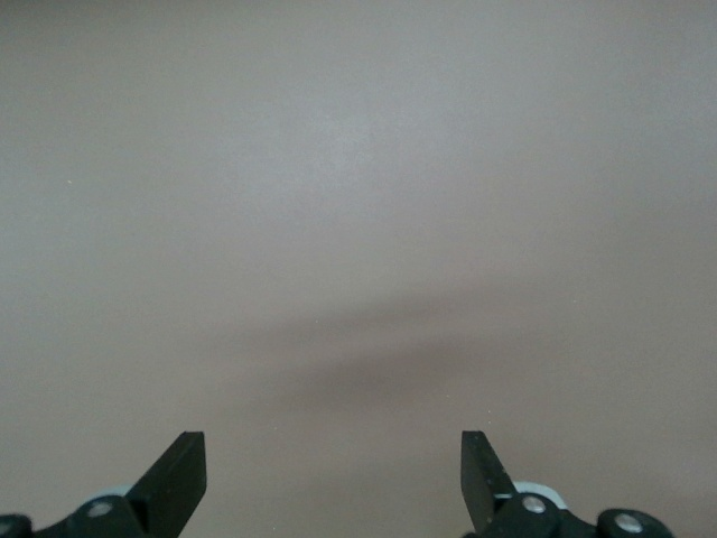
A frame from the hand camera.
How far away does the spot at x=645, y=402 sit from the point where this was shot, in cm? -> around 58.8 centimetres
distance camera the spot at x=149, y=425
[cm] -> around 58.4 centimetres
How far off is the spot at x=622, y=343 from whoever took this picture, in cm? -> around 57.6 centimetres
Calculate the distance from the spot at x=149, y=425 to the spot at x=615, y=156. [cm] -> around 70.3 centimetres
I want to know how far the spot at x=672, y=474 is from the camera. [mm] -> around 603 millimetres
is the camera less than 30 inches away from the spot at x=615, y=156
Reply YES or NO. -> YES
